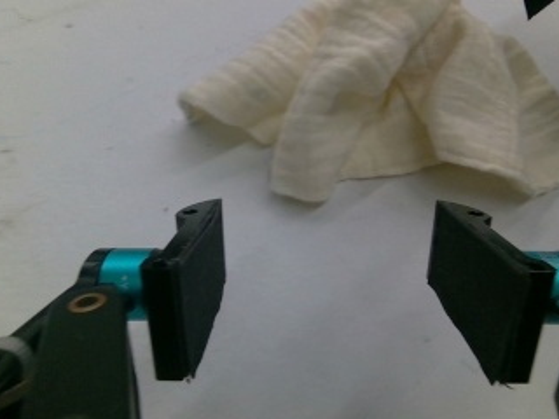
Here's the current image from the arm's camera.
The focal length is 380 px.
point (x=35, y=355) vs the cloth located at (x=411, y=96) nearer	point (x=35, y=355)
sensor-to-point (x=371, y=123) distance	8.2 inches
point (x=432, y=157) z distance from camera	7.8 inches
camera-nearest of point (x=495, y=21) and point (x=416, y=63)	point (x=416, y=63)
